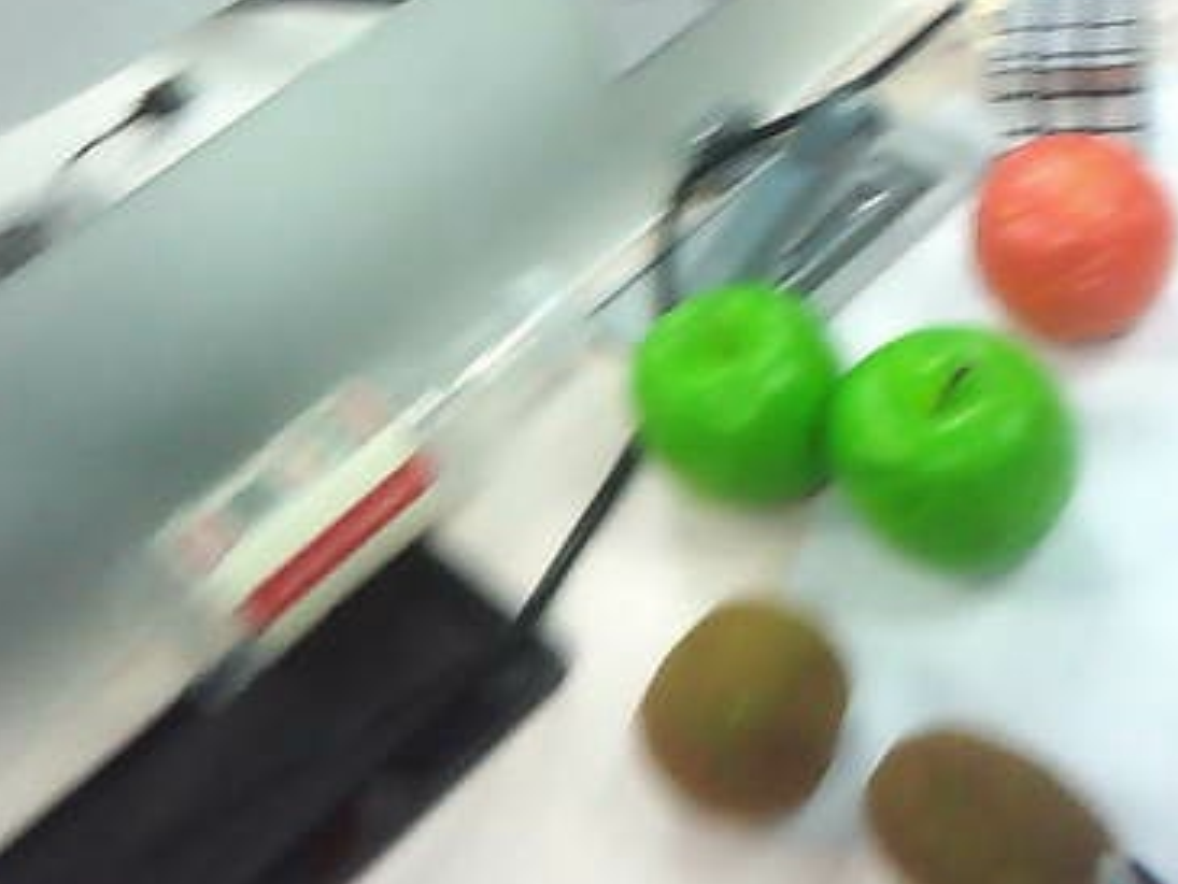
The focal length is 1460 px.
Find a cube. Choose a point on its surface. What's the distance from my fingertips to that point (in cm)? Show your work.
Where the fingertips would meet: pixel (529, 881), depth: about 9.5 cm
Cube: pixel (1060, 50), depth: about 59.3 cm
Ahead = object depth - fingertip depth = 59.3 - 9.5 = 49.8 cm
Right of the fingertips: about 16.6 cm
Down from the fingertips: about -13.7 cm
Distance = sqrt(ahead^2 + right^2 + down^2) = sqrt(49.8^2 + 16.6^2 + (-13.7)^2) = 54.3 cm
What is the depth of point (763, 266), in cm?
59.0
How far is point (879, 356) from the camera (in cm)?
48.7
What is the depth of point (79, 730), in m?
0.54
